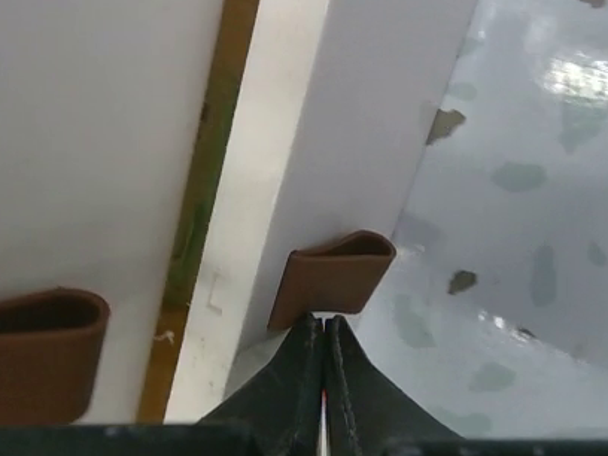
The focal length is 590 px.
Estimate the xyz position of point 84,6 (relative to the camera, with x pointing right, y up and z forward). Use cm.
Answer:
(-3.3, 3.3, 9.0)

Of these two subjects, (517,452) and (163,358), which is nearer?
(517,452)

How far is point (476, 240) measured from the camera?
0.556 feet

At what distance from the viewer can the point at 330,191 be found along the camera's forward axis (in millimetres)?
135

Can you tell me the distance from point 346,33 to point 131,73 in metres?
0.04

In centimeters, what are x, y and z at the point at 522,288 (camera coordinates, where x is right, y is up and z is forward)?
(6.3, -1.7, 16.5)

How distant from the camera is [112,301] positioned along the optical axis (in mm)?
120

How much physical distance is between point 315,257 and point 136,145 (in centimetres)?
4.6

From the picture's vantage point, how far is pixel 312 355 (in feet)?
0.37

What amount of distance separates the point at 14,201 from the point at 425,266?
0.394ft

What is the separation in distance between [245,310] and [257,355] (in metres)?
0.02

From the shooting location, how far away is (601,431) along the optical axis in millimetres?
161

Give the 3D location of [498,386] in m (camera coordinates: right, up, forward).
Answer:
(0.059, -0.049, 0.175)

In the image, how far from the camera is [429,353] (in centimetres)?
18.4

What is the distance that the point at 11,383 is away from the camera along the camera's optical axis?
0.09m

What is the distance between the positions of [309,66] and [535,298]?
0.10 meters

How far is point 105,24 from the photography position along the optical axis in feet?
0.31

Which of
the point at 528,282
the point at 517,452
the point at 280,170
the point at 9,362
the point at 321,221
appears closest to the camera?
the point at 517,452

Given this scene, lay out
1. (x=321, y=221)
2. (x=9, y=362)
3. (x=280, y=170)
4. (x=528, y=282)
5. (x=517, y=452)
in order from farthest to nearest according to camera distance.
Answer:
1. (x=528, y=282)
2. (x=321, y=221)
3. (x=280, y=170)
4. (x=9, y=362)
5. (x=517, y=452)

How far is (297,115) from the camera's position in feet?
0.37

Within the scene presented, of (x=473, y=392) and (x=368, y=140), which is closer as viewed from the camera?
(x=368, y=140)

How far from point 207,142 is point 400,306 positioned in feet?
0.30

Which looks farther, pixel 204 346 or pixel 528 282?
pixel 528 282
